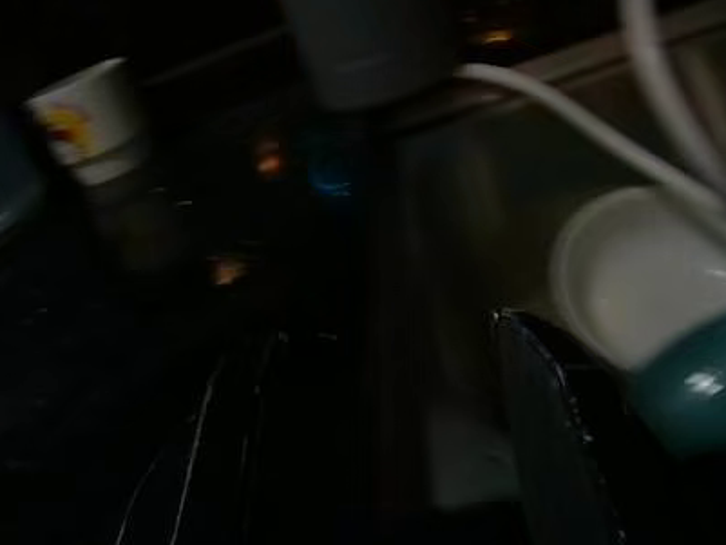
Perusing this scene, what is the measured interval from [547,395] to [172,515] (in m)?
0.046

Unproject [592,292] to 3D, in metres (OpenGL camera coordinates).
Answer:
(0.151, -0.012, -0.494)

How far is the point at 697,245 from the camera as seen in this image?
46.0 cm

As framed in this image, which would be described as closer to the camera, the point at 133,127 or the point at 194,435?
the point at 194,435

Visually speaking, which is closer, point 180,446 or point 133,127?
point 180,446

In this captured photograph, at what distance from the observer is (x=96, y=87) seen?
1.715ft

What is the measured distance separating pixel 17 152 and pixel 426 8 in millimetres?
311

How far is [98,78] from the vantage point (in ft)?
1.712

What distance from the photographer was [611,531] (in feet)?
0.234

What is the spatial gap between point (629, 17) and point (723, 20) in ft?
0.251

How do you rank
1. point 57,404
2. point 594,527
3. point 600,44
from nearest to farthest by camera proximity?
point 594,527 < point 57,404 < point 600,44

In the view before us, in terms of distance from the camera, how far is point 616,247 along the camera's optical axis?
48.5 cm

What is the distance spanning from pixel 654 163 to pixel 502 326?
0.345 meters

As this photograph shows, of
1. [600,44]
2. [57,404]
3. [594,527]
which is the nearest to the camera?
[594,527]

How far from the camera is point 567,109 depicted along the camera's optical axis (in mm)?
432

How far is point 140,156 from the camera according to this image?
0.554 meters

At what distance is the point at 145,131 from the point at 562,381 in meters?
0.521

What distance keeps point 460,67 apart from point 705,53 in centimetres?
14.4

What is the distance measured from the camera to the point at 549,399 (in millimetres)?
91

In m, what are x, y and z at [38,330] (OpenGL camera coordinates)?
(-0.164, -0.029, -0.365)

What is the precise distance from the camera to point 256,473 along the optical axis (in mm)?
78

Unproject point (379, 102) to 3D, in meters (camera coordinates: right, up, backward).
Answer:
(0.009, 0.111, -0.468)

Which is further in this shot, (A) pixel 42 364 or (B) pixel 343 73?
(B) pixel 343 73
